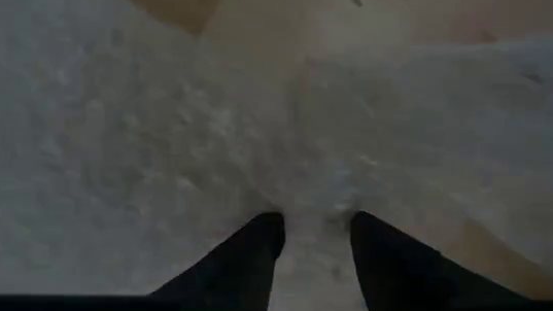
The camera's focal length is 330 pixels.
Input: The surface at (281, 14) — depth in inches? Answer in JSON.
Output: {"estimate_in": 3.3}
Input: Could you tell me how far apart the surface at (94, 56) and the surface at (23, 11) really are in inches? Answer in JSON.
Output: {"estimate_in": 0.7}
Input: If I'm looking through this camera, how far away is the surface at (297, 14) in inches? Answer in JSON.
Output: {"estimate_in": 3.3}
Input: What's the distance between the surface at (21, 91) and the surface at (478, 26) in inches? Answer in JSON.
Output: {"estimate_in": 4.6}
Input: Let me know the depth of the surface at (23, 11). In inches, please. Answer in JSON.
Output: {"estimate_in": 3.1}
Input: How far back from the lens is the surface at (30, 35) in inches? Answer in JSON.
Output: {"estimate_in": 3.2}
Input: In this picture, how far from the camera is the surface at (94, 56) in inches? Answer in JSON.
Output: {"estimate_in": 3.3}
